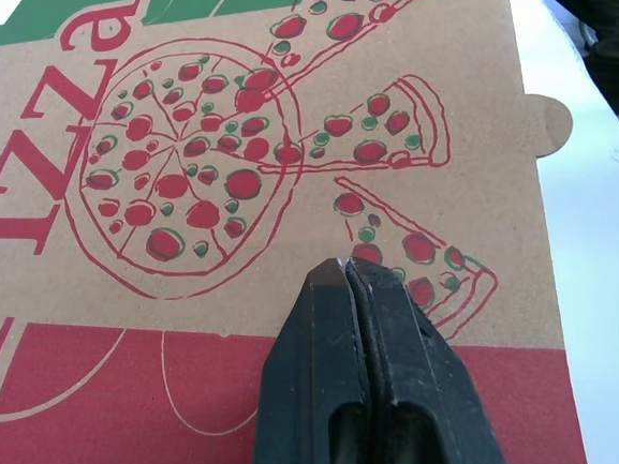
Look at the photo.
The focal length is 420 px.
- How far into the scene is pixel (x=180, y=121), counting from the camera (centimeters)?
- 13.8 centimetres
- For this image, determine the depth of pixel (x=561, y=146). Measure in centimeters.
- 10.8 centimetres
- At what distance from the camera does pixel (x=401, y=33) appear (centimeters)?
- 13.7 centimetres
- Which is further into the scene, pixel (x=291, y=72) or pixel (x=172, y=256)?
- pixel (x=291, y=72)
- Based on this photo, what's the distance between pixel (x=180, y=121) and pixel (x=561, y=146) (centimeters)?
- 11.2 centimetres
